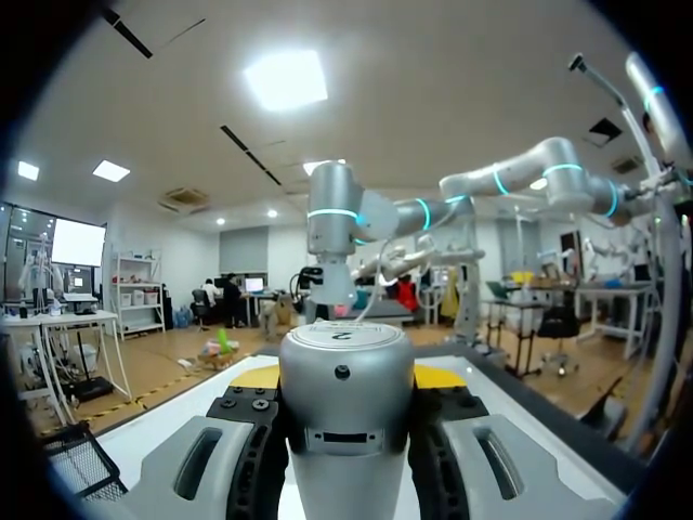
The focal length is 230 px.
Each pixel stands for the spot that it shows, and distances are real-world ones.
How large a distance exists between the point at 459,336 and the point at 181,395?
2.37 metres

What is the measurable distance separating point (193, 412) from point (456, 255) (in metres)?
2.02

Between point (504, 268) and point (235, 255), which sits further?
point (235, 255)

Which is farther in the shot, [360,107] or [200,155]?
[200,155]

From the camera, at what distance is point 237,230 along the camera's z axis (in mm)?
5039

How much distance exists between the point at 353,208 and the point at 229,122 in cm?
233.8

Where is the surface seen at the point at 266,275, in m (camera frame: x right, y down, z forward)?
(-1.918, 0.182, 4.955)

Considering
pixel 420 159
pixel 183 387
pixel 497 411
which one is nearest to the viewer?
pixel 497 411

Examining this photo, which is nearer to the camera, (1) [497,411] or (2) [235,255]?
(1) [497,411]

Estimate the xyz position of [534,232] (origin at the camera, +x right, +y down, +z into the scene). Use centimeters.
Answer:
(396.1, -76.6, 377.7)

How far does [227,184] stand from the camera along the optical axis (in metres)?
3.21

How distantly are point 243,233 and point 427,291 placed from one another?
440.0 centimetres

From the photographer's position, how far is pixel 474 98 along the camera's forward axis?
1.54 m

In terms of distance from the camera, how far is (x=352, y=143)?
253.5 cm

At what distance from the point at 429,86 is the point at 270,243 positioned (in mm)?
4494

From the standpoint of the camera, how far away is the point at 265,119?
190.6 centimetres

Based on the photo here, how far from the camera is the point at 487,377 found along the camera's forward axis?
38.7 centimetres

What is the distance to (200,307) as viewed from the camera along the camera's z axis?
414.2 centimetres

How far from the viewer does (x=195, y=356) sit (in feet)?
7.80

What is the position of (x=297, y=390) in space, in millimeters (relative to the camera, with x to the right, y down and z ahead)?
(-18, 42, 69)

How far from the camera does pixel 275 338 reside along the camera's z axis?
3457mm

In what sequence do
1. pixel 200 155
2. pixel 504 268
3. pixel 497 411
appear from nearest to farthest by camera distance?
pixel 497 411 → pixel 200 155 → pixel 504 268

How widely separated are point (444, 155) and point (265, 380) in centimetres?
334.3
